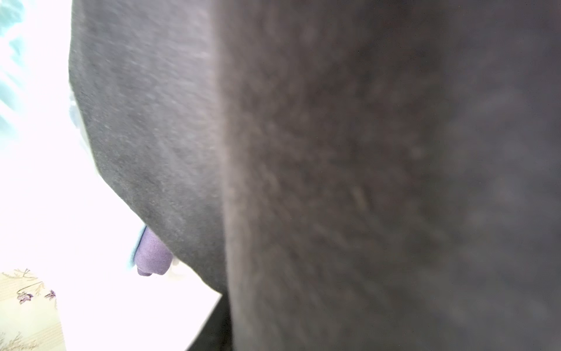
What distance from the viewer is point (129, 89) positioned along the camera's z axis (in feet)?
0.23

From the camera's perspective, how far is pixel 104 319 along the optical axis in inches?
11.41

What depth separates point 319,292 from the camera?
0.227 ft

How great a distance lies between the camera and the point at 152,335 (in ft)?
0.79

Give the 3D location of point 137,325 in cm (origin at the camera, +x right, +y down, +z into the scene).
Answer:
(-18.1, 18.5, 25.4)

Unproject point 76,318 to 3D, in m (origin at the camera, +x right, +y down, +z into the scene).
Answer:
(-0.332, 0.224, 0.323)

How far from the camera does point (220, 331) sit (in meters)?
0.06

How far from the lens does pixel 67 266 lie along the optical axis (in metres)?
0.32

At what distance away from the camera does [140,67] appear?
2.51 inches

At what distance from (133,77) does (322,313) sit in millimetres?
95

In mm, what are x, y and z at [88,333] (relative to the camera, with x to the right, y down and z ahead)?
(-299, 237, 309)

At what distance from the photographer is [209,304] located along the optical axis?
0.655ft

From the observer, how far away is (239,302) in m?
0.09
